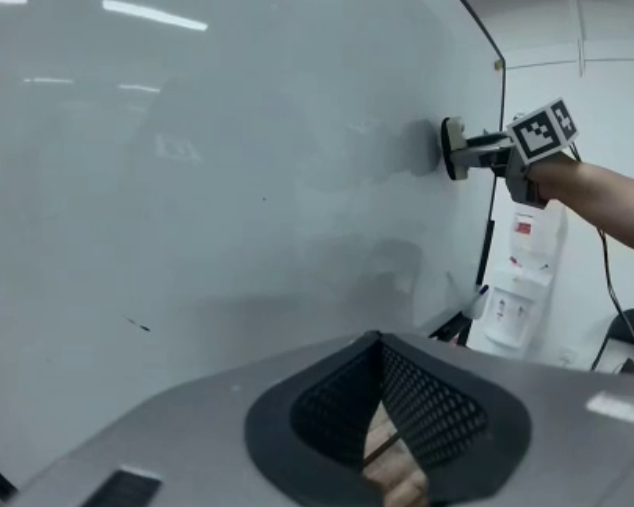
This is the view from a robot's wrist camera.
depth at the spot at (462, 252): 58.6 cm
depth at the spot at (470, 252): 62.8 cm
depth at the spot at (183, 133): 19.1 cm
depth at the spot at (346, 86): 25.4 cm
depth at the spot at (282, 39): 19.7 cm
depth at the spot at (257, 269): 27.4 cm
